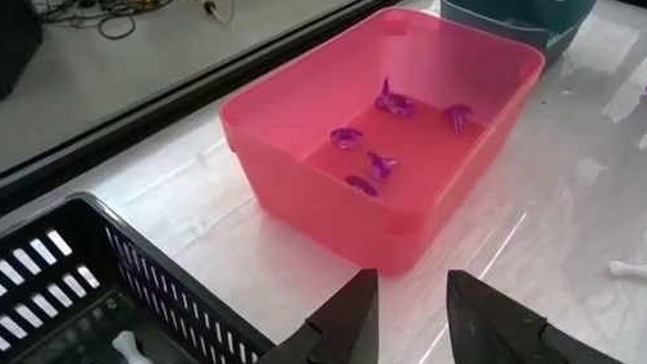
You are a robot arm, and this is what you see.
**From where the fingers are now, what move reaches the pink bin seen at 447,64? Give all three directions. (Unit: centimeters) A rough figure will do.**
4 cm right, 6 cm up and 24 cm forward

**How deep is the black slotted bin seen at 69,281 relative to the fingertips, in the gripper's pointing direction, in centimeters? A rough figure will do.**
8 cm

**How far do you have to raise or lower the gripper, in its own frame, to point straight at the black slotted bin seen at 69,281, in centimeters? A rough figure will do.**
4 cm down

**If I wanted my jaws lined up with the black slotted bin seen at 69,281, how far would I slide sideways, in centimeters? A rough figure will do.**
16 cm left

